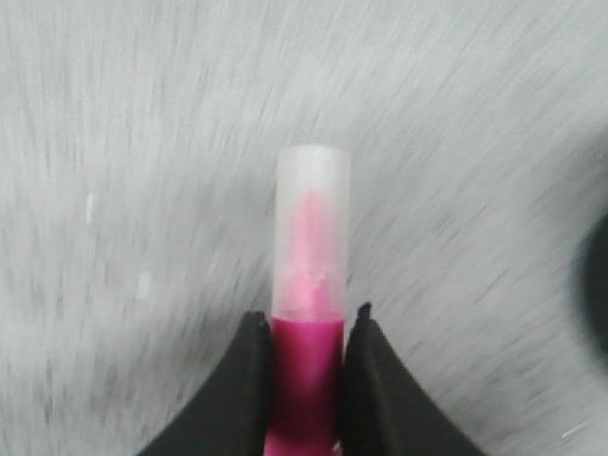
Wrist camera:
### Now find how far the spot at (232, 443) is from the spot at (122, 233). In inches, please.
6.7 inches

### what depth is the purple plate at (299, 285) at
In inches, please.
not in this picture

